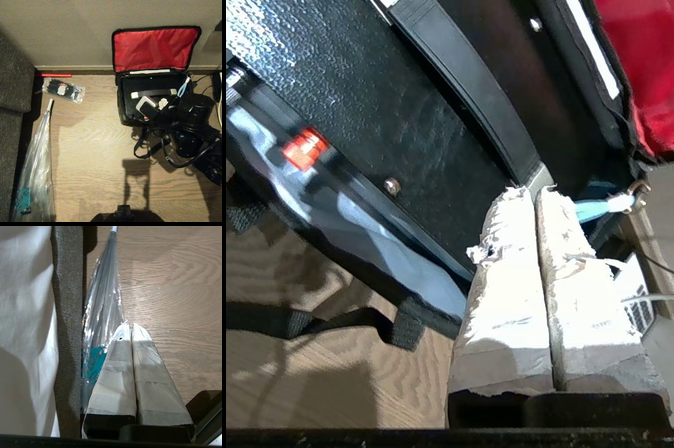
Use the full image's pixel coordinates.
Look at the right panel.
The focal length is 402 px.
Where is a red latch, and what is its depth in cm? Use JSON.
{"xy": [306, 148], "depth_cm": 22.9}
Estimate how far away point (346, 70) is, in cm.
22.2
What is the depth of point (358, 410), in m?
0.41
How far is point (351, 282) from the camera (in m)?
0.38
